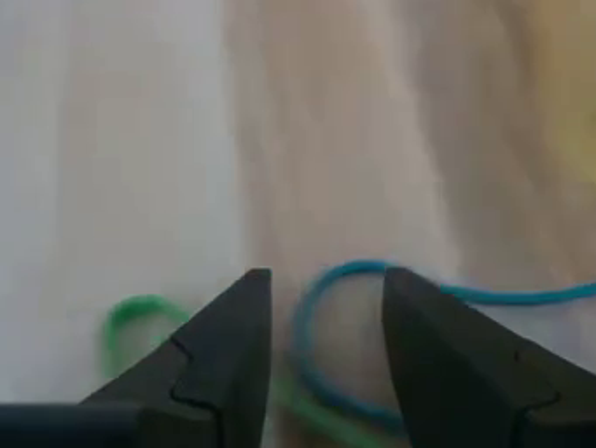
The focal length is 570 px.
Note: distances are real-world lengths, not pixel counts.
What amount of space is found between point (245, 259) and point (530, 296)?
57 mm

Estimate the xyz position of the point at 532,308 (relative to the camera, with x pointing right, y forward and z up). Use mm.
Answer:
(45, 113, -16)

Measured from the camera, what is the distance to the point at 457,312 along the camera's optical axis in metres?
0.087

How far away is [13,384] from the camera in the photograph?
11.6 cm

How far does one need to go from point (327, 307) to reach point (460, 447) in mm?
45

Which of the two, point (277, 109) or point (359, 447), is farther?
point (277, 109)

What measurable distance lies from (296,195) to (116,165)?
0.142 ft

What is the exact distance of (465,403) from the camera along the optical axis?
7.3cm

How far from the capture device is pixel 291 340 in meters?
0.115

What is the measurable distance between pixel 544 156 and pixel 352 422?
6.9cm

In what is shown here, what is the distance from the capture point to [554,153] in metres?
0.124

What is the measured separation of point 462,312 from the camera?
87mm

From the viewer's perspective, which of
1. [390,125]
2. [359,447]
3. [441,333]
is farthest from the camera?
[390,125]

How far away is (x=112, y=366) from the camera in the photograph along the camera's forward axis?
0.116 m

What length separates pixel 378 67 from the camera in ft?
0.441

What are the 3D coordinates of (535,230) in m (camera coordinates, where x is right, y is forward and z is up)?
(0.049, 0.118, -0.001)

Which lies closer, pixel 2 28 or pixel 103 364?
pixel 103 364

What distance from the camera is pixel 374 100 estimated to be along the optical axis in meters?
0.131

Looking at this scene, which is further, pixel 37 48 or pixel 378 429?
pixel 37 48

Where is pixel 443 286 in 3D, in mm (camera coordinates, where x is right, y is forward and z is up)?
(29, 116, -12)

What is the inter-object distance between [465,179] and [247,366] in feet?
0.233

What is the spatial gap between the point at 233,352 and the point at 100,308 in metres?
0.059

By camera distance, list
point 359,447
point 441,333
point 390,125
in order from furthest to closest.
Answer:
point 390,125 → point 359,447 → point 441,333
